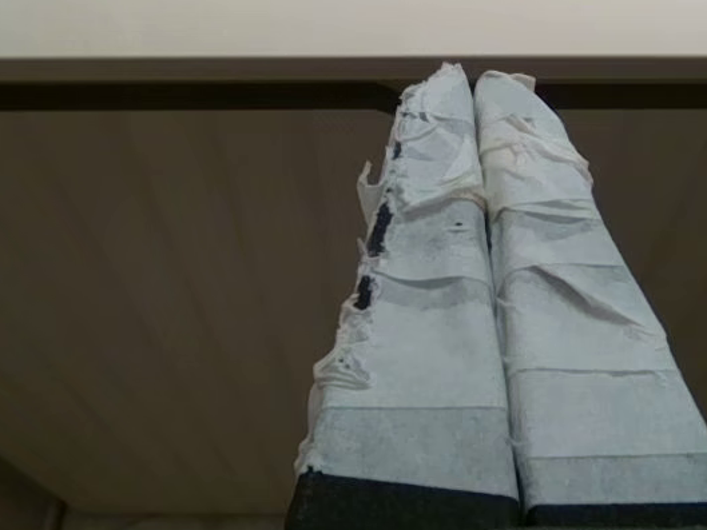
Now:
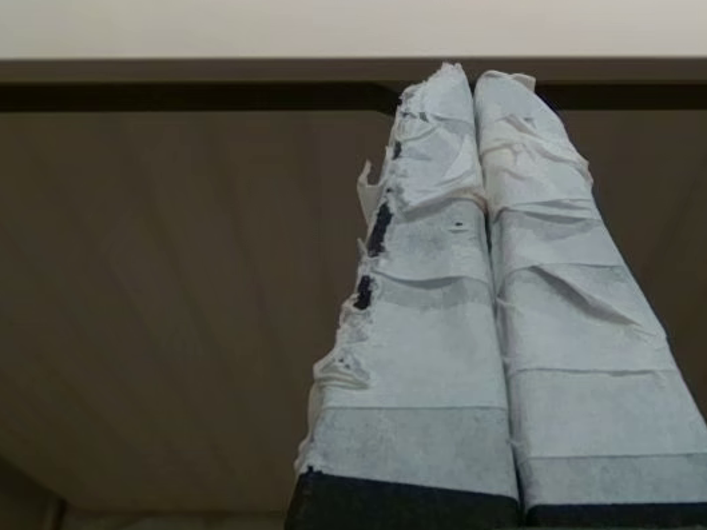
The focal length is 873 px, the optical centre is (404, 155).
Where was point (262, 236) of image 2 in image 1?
[263, 236]
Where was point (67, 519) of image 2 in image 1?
[67, 522]
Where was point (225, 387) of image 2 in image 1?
[225, 388]
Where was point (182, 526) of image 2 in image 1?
[182, 528]
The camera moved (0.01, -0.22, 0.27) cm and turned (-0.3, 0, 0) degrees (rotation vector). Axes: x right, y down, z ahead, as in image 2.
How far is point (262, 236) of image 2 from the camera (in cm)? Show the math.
Same point in image 1: (263, 236)
Lens distortion: small
Without the rotation = (263, 236) rotated by (0.3, 0, 0) degrees = (263, 231)
Parallax in y = 231 - 236 = -5 px, too small to triangulate
Depth by eye ≈ 50.0 cm
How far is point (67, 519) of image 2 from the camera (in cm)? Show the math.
Same point in image 1: (67, 522)
Lens distortion: small
Without the rotation = (67, 522) rotated by (0.3, 0, 0) degrees = (68, 517)
Parallax in y = 517 - 519 = -2 px, too small to triangulate
Depth by eye ≈ 112.5 cm
